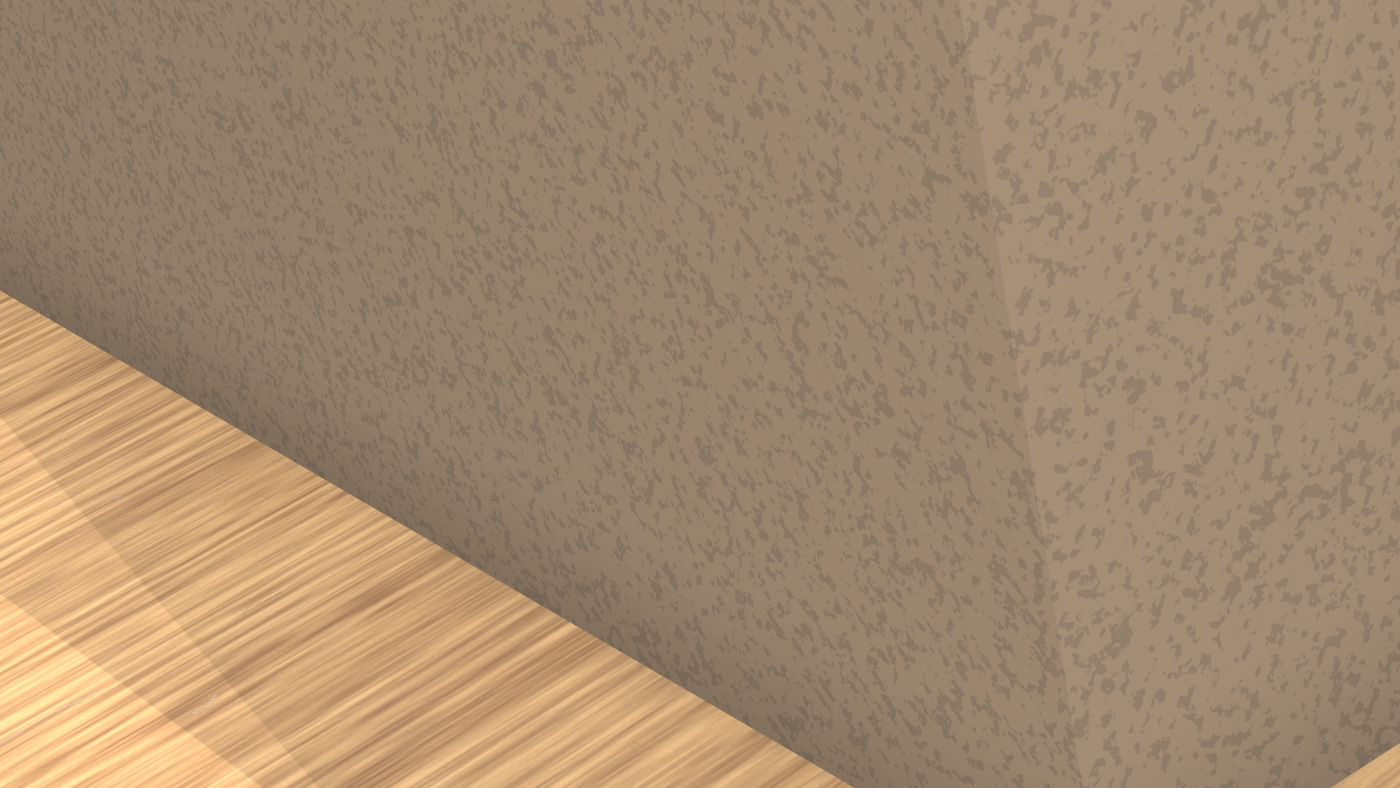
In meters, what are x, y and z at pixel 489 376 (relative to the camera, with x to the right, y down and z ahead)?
(-0.044, -0.004, 0.705)

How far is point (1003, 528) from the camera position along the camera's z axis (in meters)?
0.567

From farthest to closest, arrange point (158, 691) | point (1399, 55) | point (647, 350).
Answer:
1. point (158, 691)
2. point (647, 350)
3. point (1399, 55)

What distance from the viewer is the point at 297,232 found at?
755mm

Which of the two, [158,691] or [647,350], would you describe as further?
[158,691]

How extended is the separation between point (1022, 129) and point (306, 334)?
0.282 meters

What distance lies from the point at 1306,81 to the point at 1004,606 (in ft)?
0.333

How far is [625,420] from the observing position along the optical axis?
66.3 centimetres

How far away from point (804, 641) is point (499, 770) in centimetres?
7.7

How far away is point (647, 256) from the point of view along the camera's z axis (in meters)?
0.628

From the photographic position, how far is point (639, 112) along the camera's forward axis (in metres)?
0.609

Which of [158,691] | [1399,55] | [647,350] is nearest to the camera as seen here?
[1399,55]

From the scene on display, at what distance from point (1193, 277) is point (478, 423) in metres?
0.204

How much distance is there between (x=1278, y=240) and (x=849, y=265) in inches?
2.84

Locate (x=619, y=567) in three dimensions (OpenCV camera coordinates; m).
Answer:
(-0.016, 0.035, 0.692)

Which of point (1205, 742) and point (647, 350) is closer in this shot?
point (1205, 742)

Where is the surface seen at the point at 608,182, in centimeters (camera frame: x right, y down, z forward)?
(-1.7, -3.9, 62.9)

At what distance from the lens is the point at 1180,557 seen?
58.0 centimetres

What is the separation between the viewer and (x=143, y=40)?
781 mm

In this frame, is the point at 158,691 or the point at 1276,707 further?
the point at 158,691

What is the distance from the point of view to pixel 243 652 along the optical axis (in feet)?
2.430

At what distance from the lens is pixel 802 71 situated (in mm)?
559

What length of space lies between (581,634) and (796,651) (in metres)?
0.088
